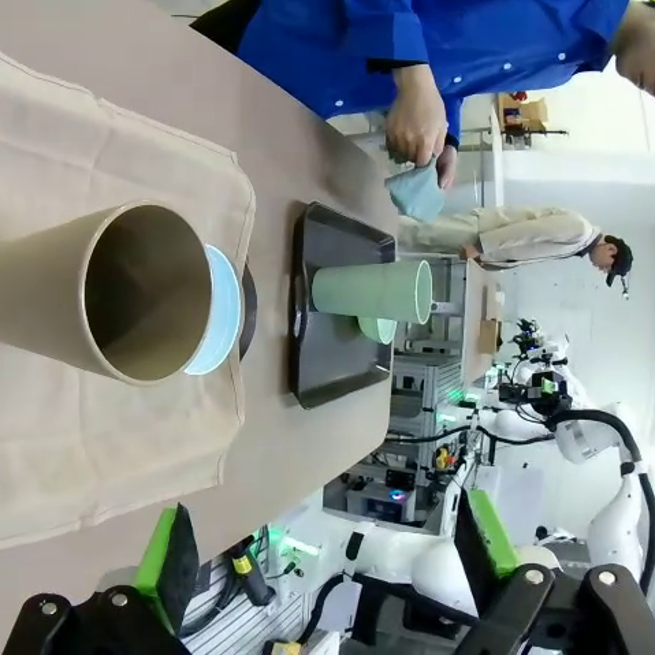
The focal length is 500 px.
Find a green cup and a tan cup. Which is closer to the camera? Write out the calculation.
Green cup: pixel (391, 291), depth ≈ 64.3 cm
Tan cup: pixel (103, 293), depth ≈ 29.8 cm
Comparison: 29.8 < 64.3
Closer: tan cup
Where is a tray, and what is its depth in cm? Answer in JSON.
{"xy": [337, 361], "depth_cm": 81.2}
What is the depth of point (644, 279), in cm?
368.5
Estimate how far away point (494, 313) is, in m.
2.934
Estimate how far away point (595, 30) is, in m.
0.561
